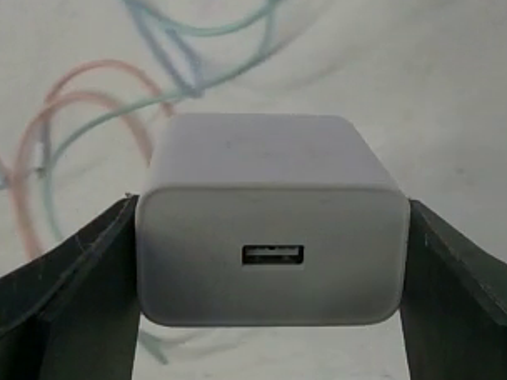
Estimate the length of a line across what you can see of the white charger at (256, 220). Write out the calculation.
True size ≈ 5.2 cm
Endpoints: (137, 220), (407, 220)
Size in the image = 407 − 137 = 270 px
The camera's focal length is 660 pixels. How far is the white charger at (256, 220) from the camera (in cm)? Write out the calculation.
Depth = focal length × true size / size in the image = 660 × 5.2 / 270 = 12.7 cm
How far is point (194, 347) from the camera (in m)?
0.31
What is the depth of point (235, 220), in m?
0.13
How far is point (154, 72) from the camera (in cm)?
32.2
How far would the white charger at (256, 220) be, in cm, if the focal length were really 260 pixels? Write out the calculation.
Depth = focal length × true size / size in the image = 260 × 5.2 / 270 = 5.0 cm
